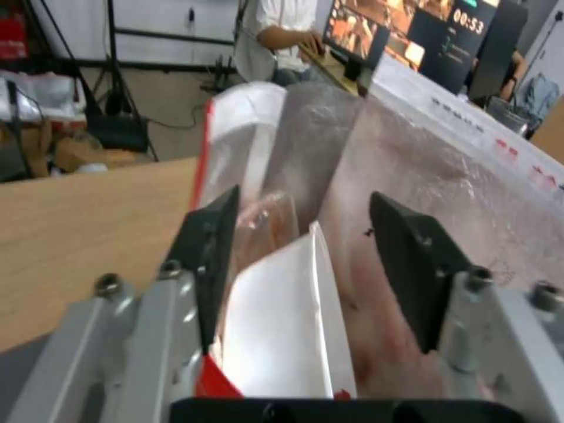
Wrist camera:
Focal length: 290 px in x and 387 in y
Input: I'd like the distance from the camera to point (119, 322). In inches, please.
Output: About 3.0in.
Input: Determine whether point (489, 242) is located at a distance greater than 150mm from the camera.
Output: Yep
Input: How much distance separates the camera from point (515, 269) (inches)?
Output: Point (515, 269) sits about 10.5in away.
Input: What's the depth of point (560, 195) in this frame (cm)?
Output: Roughly 24.6cm from the viewpoint.
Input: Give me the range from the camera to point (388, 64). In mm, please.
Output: The depth is 325mm.
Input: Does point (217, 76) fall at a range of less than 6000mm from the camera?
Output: Yep
